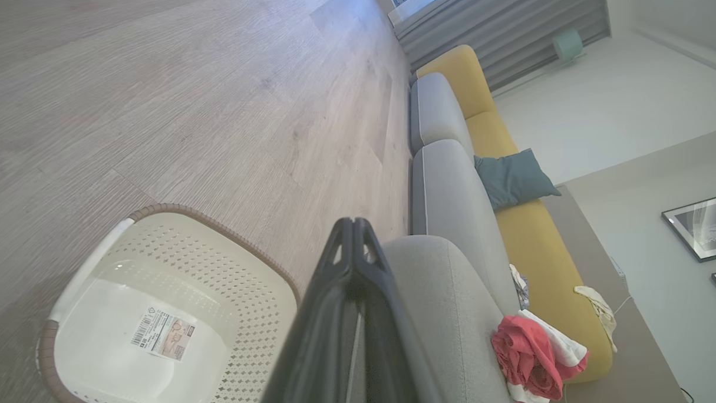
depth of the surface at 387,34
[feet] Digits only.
9.3

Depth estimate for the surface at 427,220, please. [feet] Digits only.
4.6

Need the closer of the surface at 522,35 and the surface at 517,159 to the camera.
surface at 517,159

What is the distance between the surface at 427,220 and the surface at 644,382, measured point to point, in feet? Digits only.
4.1

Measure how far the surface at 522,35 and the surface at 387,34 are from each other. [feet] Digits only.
5.9

